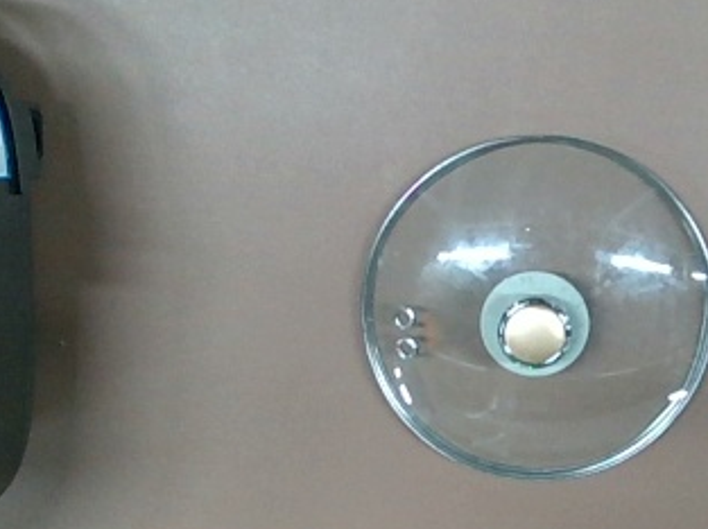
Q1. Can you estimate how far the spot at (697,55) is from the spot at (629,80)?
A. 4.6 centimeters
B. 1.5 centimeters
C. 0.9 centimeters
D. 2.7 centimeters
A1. A.

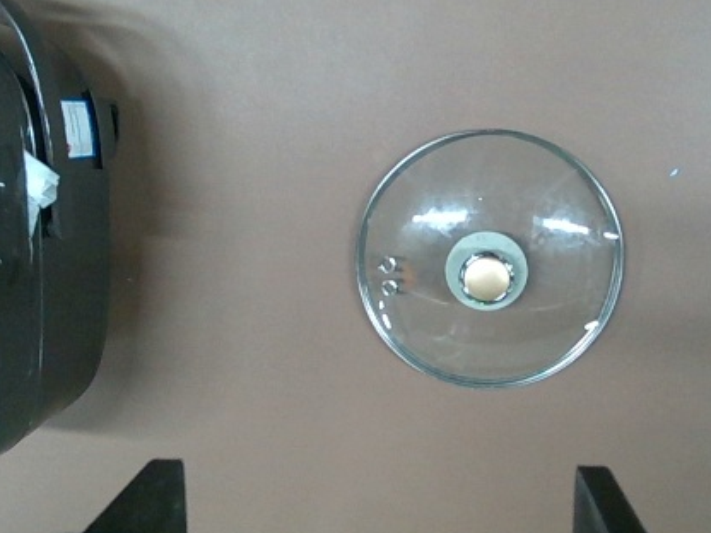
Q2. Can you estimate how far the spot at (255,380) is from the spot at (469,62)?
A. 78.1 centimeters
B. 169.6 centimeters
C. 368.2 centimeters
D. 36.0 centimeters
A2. D.

